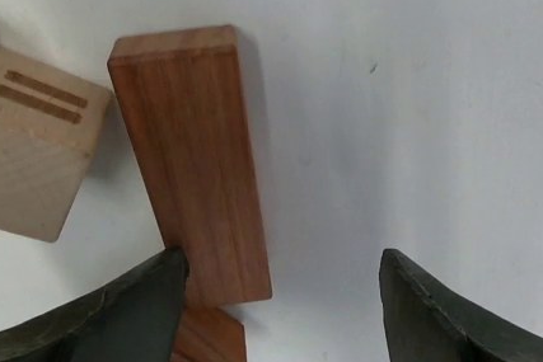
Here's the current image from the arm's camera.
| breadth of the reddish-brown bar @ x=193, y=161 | 1.1 inches. |
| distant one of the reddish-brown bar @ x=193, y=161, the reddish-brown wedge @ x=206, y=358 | The reddish-brown wedge. |
